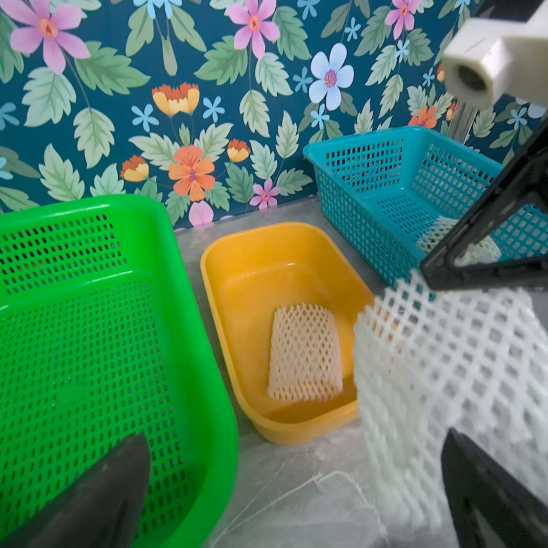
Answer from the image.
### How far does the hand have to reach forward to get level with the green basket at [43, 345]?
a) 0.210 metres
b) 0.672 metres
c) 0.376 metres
a

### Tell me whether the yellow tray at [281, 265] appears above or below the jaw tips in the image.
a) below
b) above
b

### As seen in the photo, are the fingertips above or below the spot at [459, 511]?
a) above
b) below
a

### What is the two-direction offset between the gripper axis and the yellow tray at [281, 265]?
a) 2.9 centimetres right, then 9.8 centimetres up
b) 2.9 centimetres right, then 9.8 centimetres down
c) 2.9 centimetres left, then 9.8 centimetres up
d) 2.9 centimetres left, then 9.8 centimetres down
d

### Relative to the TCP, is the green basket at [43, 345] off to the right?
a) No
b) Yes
a

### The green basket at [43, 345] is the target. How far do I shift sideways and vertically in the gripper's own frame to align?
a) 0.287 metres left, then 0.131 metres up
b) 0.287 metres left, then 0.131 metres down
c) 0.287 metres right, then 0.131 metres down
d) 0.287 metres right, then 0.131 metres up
b

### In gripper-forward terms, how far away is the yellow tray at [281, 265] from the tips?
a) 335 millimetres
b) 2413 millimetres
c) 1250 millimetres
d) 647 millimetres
a

